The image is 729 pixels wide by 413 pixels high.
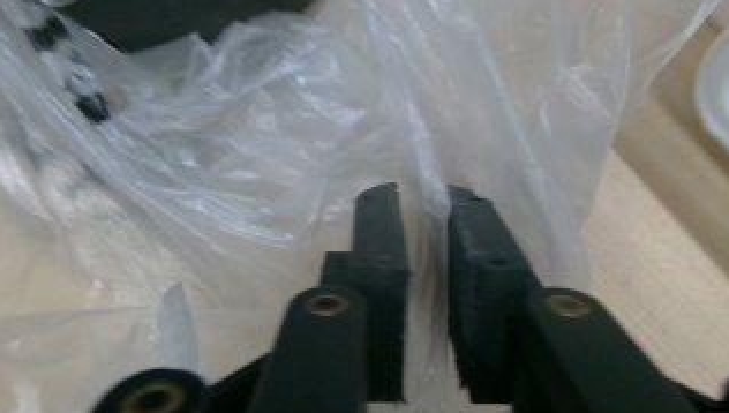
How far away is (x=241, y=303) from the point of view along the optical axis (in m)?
0.103

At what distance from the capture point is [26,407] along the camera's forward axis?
0.104m

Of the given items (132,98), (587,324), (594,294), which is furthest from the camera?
(594,294)

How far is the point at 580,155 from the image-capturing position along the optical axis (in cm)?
10.6

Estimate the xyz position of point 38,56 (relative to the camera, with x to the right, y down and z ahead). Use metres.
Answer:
(-0.064, -0.029, 0.099)

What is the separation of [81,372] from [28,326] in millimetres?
16

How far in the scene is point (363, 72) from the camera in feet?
0.337

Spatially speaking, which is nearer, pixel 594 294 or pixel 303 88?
pixel 303 88

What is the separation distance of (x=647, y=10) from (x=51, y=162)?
5.04 inches

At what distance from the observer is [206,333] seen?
0.105 metres

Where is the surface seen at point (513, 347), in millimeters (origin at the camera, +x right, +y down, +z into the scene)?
(22, 20, 72)

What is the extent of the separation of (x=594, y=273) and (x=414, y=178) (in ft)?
0.189

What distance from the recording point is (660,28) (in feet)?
0.344

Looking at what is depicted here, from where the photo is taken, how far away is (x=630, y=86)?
0.105 meters

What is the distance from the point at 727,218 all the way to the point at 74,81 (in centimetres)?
15.3

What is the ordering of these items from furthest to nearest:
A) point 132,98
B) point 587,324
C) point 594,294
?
point 594,294
point 132,98
point 587,324

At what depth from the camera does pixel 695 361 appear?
0.403 ft

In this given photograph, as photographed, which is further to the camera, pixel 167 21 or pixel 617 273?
pixel 617 273

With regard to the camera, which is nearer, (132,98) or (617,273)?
(132,98)

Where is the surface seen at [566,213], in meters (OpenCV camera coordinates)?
(0.044, 0.001, 0.108)

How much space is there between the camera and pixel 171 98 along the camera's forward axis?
98 mm

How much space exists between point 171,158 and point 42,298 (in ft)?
0.139
